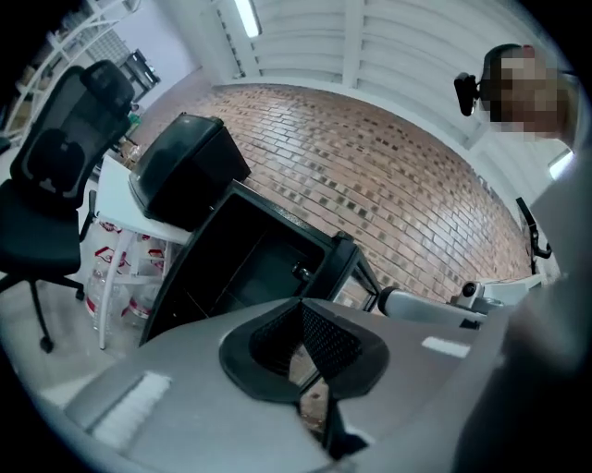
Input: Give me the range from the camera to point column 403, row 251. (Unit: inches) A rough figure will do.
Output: 24 inches
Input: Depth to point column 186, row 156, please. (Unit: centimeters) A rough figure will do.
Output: 40 centimeters
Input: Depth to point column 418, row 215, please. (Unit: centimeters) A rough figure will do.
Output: 64 centimeters
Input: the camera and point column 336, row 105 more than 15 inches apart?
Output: yes
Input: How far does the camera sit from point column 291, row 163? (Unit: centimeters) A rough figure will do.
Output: 80 centimeters
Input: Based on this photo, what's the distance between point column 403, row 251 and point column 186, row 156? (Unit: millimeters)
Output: 1041 millimeters
